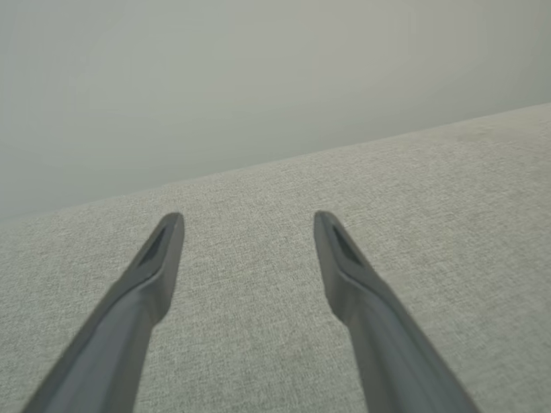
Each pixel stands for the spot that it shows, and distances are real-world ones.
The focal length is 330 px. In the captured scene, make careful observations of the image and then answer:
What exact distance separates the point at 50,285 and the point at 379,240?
219 millimetres

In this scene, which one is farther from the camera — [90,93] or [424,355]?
[90,93]

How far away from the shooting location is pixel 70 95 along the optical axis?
44.5 centimetres

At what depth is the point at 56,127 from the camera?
0.464m

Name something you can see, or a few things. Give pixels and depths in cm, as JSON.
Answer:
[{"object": "grey weave", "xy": [477, 206], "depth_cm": 24.2}, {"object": "pale wall", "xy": [208, 71], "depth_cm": 48.2}]

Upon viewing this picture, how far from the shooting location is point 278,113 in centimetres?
55.0

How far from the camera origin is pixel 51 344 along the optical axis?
0.539ft

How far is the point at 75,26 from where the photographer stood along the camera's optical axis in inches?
15.79

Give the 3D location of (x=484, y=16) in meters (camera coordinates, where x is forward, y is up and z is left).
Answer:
(0.557, 0.310, -0.340)

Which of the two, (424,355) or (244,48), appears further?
(244,48)

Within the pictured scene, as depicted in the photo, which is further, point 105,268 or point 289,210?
point 289,210

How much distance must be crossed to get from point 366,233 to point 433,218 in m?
0.047

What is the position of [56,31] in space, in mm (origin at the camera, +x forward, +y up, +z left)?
(397, 237, 293)

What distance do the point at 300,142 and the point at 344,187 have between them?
0.328 m

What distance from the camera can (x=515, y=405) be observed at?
13.6cm

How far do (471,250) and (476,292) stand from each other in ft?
0.107

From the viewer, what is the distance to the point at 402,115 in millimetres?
618

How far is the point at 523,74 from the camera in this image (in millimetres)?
642
